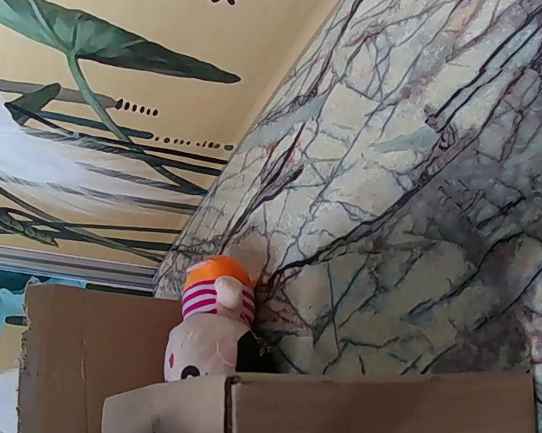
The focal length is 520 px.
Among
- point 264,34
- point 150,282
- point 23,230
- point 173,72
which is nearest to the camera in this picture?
point 264,34

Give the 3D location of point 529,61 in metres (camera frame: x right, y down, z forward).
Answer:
(0.151, -0.093, 0.261)

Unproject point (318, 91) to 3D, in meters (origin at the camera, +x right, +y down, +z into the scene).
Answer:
(0.046, -0.120, 0.485)

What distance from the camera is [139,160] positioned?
0.705 metres

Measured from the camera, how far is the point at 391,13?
39.3cm

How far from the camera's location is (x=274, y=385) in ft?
0.526

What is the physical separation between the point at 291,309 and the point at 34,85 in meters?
0.401

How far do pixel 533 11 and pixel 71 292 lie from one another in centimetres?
48.4

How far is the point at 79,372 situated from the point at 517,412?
1.274 ft

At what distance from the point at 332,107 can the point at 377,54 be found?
72 mm

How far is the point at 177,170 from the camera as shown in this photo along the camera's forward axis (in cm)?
73.3

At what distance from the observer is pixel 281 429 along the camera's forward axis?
6.12 inches

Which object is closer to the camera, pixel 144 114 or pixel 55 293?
pixel 55 293

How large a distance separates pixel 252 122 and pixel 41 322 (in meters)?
0.359

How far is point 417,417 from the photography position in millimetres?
184

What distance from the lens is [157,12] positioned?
0.500 m

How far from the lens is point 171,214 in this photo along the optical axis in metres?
0.832

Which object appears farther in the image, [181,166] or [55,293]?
[181,166]

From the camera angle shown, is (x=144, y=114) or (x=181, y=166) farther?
(x=181, y=166)

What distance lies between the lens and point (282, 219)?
509 mm

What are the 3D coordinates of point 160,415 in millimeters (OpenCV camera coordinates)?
(-47, 85, 207)

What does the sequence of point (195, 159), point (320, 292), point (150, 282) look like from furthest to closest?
1. point (150, 282)
2. point (195, 159)
3. point (320, 292)

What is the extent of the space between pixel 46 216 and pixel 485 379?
759 mm
